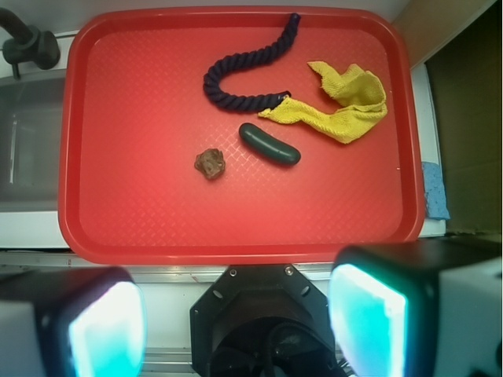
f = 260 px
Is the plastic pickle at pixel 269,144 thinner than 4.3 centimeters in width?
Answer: yes
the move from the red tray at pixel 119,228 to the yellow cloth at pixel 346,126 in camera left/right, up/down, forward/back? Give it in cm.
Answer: right: 24.6 centimeters, up: 11.0 centimeters, back: 2.0 centimeters
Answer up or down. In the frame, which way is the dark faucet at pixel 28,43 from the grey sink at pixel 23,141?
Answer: up
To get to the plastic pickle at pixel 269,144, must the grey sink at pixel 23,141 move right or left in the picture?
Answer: right
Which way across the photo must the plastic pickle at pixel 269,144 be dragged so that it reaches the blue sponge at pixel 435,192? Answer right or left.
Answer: right
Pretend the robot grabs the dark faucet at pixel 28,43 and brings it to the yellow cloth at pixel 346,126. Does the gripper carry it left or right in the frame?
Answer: right
